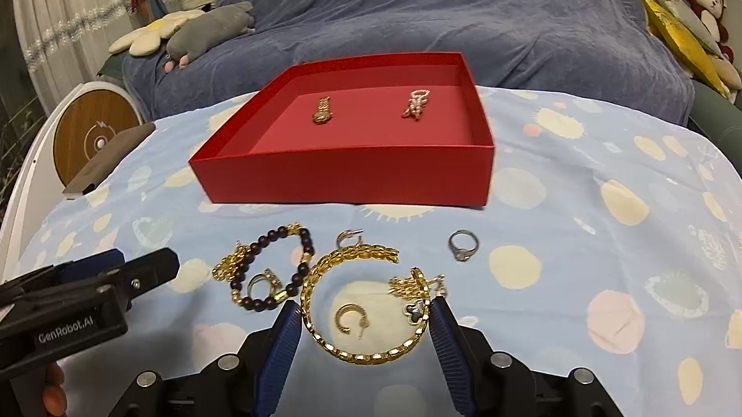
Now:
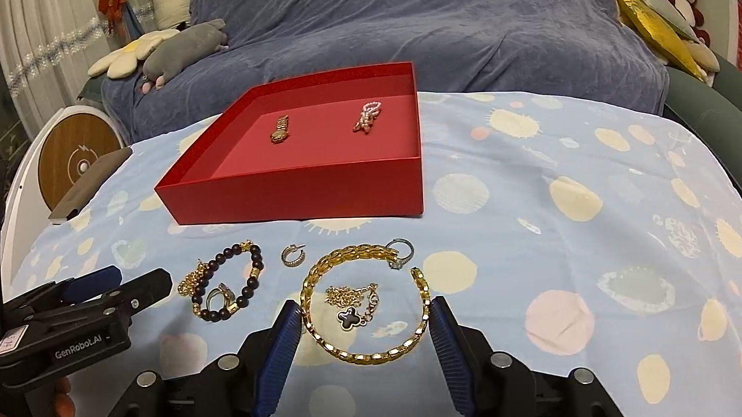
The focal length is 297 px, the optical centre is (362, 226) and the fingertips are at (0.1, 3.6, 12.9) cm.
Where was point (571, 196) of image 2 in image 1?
[620, 199]
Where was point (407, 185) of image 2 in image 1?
[471, 174]
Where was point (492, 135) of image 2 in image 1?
[543, 133]
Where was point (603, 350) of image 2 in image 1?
[650, 352]
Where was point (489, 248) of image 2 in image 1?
[550, 245]
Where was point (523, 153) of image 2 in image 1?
[573, 153]
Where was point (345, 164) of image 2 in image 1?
[403, 147]
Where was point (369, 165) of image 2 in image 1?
[429, 149]
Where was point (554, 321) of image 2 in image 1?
[611, 320]
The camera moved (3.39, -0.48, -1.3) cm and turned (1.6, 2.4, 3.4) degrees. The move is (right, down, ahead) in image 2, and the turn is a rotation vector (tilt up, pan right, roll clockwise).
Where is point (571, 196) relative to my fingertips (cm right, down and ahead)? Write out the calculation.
In image 1: (620, 199)
Lens distortion: too large to triangulate
Estimated depth ≈ 19.7 cm
Right of the camera ≈ 17.0 cm
Down from the camera ≈ -2.5 cm
From the fingertips = (right, down, depth) - fingertips = (17.0, -2.5, 19.7) - (0.1, 3.6, 12.9) = (16.9, -6.1, 6.8) cm
Between the fingers? no
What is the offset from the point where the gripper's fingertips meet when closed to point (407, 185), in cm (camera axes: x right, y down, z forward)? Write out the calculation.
In image 1: (471, 174)
Lens distortion: too large to triangulate
Estimated depth ≈ 19.6 cm
Right of the camera = (x - centre x) × depth / focal length = (407 - 362) × 19.6 / 297 = 3.0 cm
Down from the camera = (y - centre y) × depth / focal length = (185 - 226) × 19.6 / 297 = -2.7 cm
From the fingertips = (right, down, depth) - fingertips = (3.0, -2.7, 19.6) - (0.1, 3.6, 12.9) = (2.9, -6.3, 6.7) cm
Between the fingers? no
